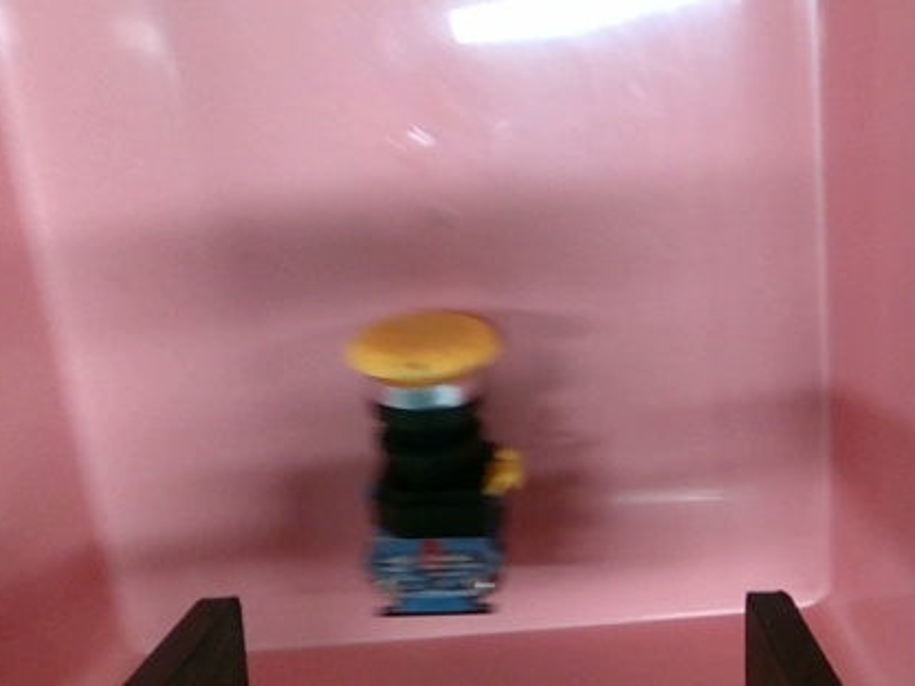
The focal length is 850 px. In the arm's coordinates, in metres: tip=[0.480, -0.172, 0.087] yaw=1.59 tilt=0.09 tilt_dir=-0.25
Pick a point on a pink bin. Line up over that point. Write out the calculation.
Pink bin: pixel (671, 73)
Where the gripper would land: (516, 468)
Error right in the image ≈ 0.044 m
Error up in the image ≈ 0.105 m
Image right, in the arm's axes = (cos(yaw), sin(yaw)) = (cos(1.59), sin(1.59)) = (-0.019, 1.000)
Image up, in the arm's axes = (-sin(yaw), cos(yaw)) = (-1.000, -0.019)
Move = error right × image right + error up × image up = 0.044 × (-0.019, 1.000) + 0.105 × (-1.000, -0.019) = (-0.106, 0.042) m
Target = tip + move = (0.480, -0.172) + (-0.106, 0.042) = (0.374, -0.130) m
Length of the move = √((-0.106)² + 0.042²) = 0.114 m
Lined up before moving (within 0.02 m)? 0.114 ≥ 0.02, so no
